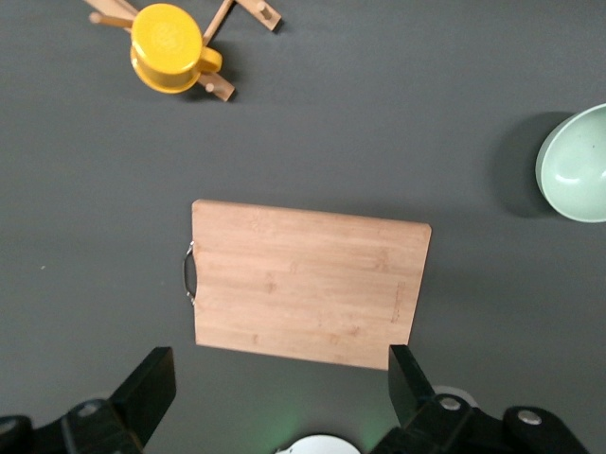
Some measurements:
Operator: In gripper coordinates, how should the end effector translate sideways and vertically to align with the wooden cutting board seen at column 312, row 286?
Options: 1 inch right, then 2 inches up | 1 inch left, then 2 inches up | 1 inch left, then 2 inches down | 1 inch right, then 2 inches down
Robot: 1 inch right, then 2 inches down
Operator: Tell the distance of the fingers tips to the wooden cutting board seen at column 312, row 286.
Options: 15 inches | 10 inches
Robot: 15 inches
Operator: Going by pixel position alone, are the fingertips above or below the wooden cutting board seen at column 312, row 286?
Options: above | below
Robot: below
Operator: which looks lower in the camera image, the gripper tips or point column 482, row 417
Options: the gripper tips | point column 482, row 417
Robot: point column 482, row 417
